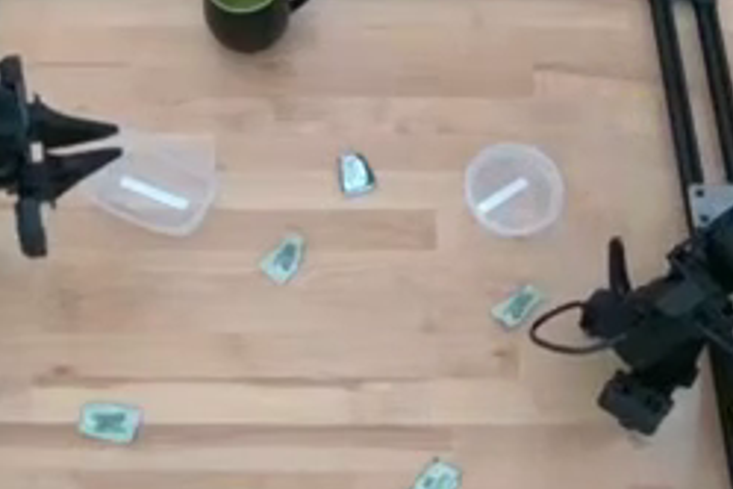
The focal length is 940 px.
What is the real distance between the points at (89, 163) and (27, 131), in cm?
6.7
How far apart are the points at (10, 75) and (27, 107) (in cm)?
3.3
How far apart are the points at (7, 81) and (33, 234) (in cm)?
15.2
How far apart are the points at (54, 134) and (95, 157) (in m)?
0.05
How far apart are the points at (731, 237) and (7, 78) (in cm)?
64.8
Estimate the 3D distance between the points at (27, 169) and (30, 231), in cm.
6.0
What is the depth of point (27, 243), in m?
0.77
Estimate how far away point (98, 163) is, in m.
0.83
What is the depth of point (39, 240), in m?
0.77
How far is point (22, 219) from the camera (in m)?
0.77
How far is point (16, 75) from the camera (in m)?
0.84
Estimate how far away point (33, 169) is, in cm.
80.4
